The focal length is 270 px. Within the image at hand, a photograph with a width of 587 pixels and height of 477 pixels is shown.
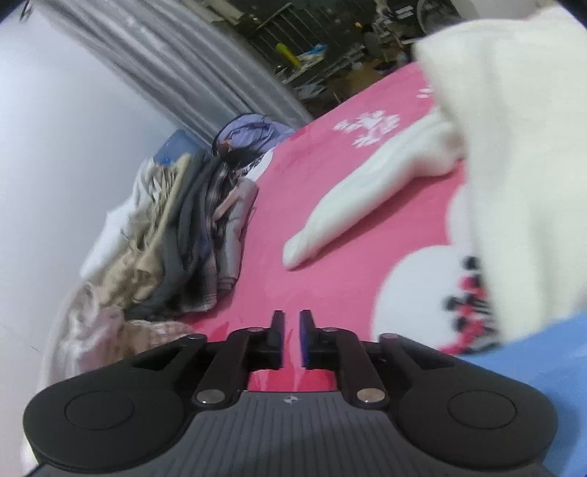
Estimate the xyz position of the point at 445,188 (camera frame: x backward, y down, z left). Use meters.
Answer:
(-0.196, -0.050, -0.126)

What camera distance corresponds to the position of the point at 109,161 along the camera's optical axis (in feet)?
3.51

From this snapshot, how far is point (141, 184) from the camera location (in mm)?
357

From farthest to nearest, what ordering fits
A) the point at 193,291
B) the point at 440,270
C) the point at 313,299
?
the point at 193,291, the point at 313,299, the point at 440,270

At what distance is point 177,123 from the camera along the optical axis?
4.260ft

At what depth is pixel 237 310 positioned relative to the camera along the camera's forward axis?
0.30 metres

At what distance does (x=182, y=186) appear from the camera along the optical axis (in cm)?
36.0

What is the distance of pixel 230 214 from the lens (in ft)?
1.30

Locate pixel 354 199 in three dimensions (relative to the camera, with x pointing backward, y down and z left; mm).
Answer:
(-233, -43, -55)

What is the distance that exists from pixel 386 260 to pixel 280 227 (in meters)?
0.17

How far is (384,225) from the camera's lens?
223 mm

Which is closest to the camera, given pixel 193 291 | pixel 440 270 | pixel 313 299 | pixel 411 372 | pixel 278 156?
pixel 411 372

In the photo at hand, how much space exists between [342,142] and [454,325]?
29.1cm

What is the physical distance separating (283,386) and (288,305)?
0.08 metres

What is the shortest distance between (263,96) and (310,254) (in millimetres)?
1181

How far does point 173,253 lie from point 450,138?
0.31 meters

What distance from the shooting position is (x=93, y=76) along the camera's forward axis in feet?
3.33

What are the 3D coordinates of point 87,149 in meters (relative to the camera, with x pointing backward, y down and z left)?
(-0.976, -0.475, 0.973)

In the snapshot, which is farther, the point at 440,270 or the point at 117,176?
the point at 117,176

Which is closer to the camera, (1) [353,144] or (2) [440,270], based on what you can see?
(2) [440,270]

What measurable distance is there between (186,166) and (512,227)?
411 millimetres

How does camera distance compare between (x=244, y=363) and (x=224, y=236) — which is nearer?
(x=244, y=363)

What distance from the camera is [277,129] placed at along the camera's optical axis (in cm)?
88.6
